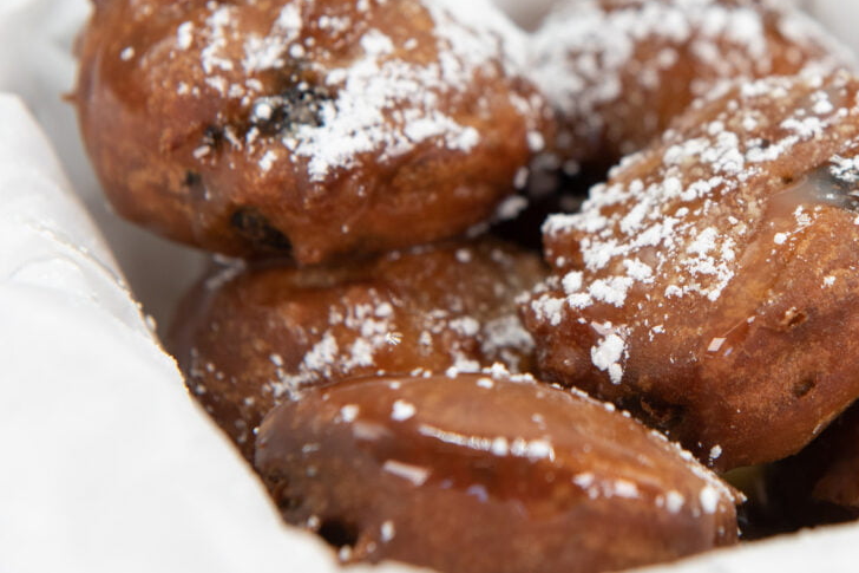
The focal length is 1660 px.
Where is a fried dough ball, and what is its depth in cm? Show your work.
Location: (302, 97)
Edges: (78, 79), (545, 119)
Span in pixels = √((545 − 78)² + (119 − 79)²) = 469 px
Actual span ≈ 5.8 cm
Distance from the camera = focal length × actual span / span in pixels = 1660 × 5.8 / 469 = 20.5 cm
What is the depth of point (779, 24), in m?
0.243
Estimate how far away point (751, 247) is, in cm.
18.4
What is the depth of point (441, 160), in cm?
20.5
